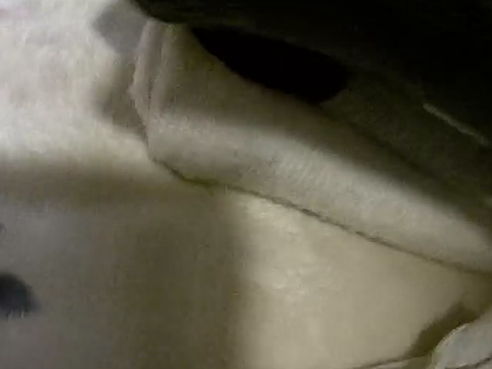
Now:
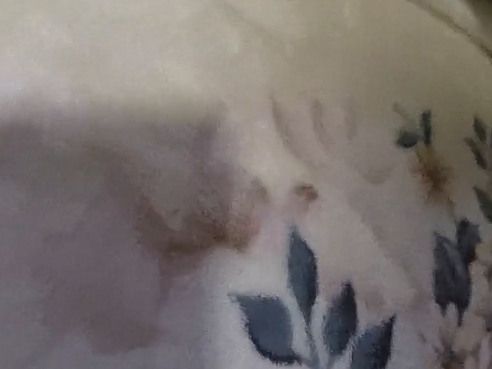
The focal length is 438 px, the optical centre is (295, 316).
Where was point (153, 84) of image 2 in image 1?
out of view
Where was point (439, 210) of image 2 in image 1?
out of view
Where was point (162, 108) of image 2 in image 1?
out of view
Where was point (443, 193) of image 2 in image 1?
out of view
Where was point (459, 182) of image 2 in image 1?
out of view
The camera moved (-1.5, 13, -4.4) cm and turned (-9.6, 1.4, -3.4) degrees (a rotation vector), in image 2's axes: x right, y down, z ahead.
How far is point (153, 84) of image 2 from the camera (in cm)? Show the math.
Match in image 1: out of view, so can't triangulate
Estimated depth ~ 13.1 cm
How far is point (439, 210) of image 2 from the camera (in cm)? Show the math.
Match in image 1: out of view, so can't triangulate
Estimated depth ~ 21.6 cm
